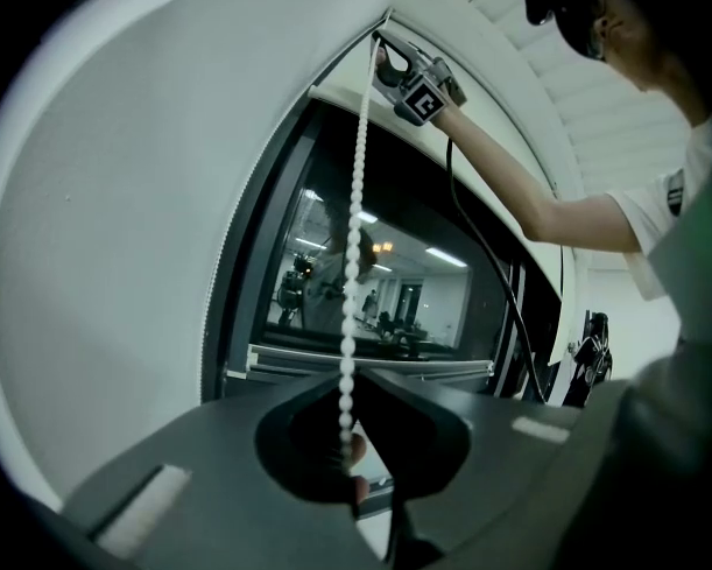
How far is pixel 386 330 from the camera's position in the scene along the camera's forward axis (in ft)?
1.17

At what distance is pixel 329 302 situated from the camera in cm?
30.1

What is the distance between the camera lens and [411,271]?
0.38m

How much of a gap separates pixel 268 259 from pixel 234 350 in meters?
0.14

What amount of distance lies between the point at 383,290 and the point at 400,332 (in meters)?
0.10

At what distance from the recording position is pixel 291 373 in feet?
0.85

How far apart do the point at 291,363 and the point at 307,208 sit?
0.852ft

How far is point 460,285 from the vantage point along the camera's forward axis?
448mm

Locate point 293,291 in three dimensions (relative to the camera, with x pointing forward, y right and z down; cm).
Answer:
(27.7, -10.3, 1.1)

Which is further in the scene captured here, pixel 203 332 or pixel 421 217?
pixel 421 217

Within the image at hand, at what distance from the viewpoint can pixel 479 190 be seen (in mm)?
345

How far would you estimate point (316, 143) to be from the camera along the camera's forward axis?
0.28 metres

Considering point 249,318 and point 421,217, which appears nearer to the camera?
point 249,318

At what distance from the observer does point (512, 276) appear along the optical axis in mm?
532

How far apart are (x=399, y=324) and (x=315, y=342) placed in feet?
0.60

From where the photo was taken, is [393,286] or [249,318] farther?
[393,286]

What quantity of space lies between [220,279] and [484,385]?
81.8cm

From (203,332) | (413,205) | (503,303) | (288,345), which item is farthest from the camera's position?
(503,303)

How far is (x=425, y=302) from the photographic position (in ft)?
1.31

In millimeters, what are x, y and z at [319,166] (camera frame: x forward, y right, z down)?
(286, -68, -220)

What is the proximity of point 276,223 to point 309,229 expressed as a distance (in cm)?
5.8

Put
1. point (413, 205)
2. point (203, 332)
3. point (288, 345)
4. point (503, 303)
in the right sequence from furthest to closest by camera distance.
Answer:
point (503, 303), point (413, 205), point (288, 345), point (203, 332)

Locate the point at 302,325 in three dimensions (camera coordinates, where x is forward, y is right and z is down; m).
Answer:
(0.283, -0.090, 0.068)
